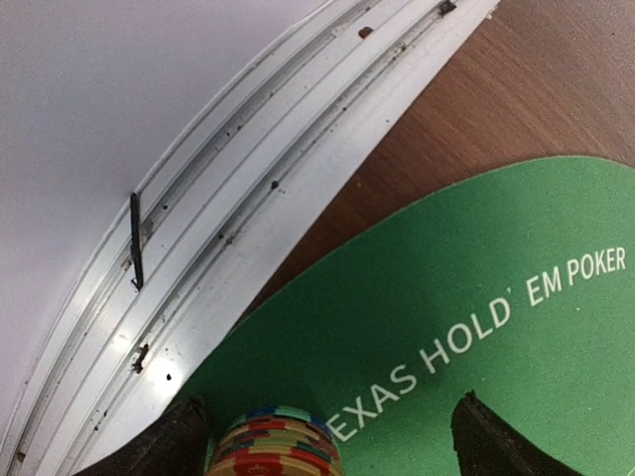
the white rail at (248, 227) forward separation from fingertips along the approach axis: 43 millimetres
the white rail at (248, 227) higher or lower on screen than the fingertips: Higher
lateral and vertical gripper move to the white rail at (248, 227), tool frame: Left: 29 millimetres, up: 45 millimetres
